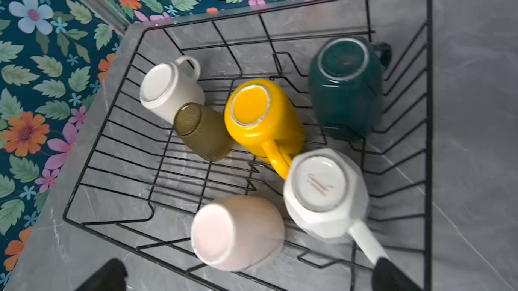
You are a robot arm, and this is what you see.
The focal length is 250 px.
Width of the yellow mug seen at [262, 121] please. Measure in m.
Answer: 0.071
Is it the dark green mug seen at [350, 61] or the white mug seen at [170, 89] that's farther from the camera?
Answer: white mug
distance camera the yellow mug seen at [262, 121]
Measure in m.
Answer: 0.274
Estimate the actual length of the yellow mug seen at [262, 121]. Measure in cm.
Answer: 11.1
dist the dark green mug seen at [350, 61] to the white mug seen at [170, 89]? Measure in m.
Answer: 0.267
